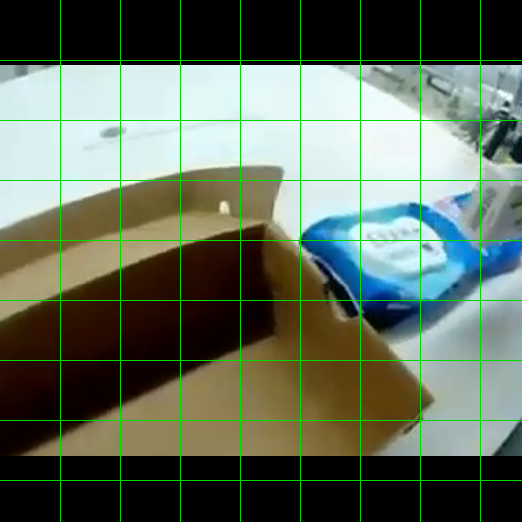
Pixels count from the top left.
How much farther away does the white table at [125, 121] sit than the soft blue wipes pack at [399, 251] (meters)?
0.228

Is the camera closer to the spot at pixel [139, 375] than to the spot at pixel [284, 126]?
Yes.

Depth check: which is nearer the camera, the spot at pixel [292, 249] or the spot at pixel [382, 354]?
spot at pixel [382, 354]

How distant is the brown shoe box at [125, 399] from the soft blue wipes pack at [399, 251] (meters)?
0.260

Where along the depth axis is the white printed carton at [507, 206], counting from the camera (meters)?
0.213

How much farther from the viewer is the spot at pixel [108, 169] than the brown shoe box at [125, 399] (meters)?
0.205

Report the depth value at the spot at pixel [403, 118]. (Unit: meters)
0.745

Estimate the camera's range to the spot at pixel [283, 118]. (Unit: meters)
0.615

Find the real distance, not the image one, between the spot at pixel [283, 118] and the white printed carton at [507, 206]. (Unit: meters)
0.474

